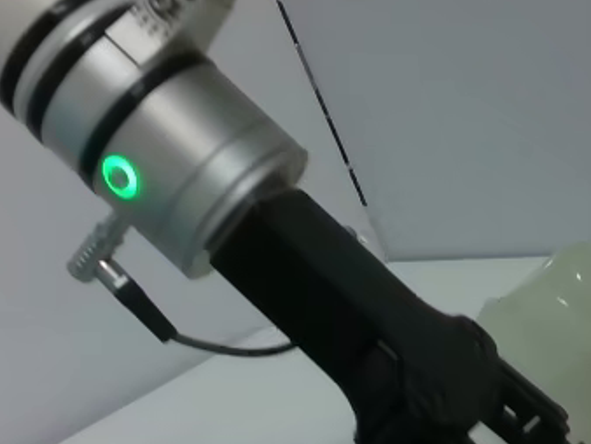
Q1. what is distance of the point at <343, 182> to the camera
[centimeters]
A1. about 99.8 cm

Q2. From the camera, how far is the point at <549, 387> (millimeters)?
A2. about 453 mm

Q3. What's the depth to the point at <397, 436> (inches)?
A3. about 11.9 in

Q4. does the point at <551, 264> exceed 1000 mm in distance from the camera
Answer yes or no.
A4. no

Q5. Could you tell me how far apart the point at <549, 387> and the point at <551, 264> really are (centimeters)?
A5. about 12.6 cm

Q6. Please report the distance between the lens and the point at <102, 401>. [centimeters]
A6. about 91.3 cm

